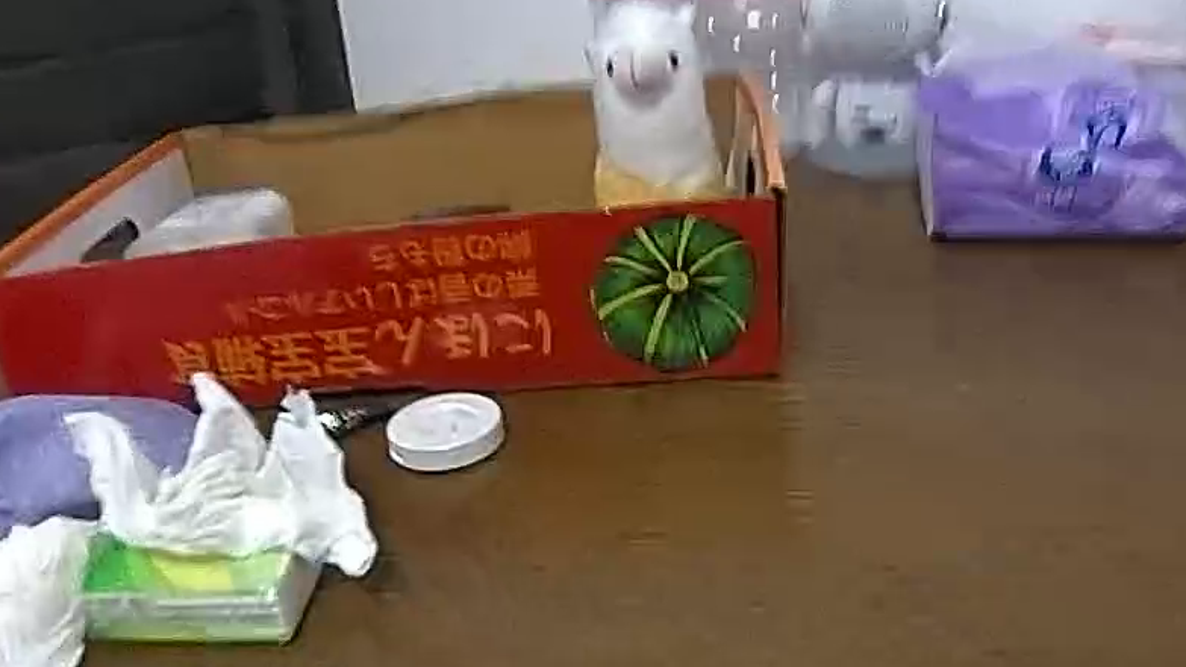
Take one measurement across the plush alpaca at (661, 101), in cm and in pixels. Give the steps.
Physical size ~ 4.7 cm
Edges: (595, 103), (705, 100)
Apparent size = sqrt((705 - 595)**2 + (103 - 100)**2) = 110 px
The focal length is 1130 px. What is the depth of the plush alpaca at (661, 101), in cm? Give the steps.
Distance from the camera = focal length * physical size / apparent size = 1130 * 4.7 / 110 = 48.3 cm
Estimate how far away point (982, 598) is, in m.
0.285
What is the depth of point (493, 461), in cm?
37.1
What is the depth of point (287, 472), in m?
0.307
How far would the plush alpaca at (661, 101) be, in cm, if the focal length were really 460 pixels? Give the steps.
Distance from the camera = focal length * physical size / apparent size = 460 * 4.7 / 110 = 19.7 cm
